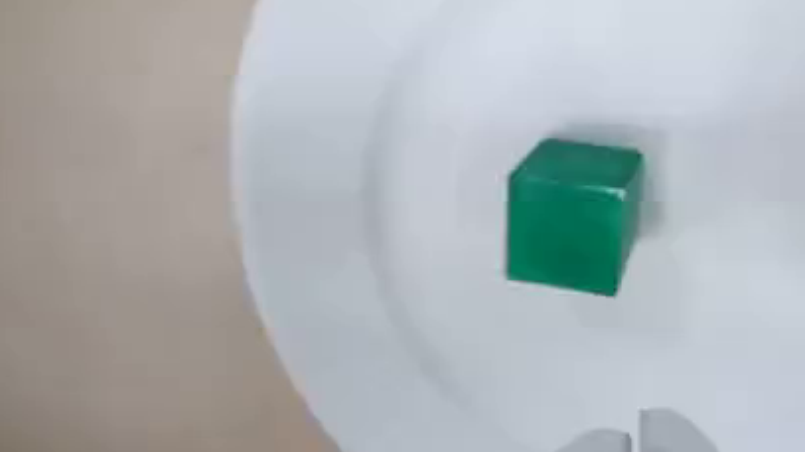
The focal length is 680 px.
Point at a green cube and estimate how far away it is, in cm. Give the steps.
Position in the image: (573, 188)
Opposite edges: (562, 287), (582, 144)
Apparent size = √((582 − 562)² + (287 − 144)²) = 144 px
Physical size ≈ 2.3 cm
Distance = focal length × physical size / apparent size = 680 × 2.3 / 144 = 10.9 cm
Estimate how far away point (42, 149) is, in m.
0.147
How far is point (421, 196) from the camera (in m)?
0.125
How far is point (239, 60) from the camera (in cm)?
12.9
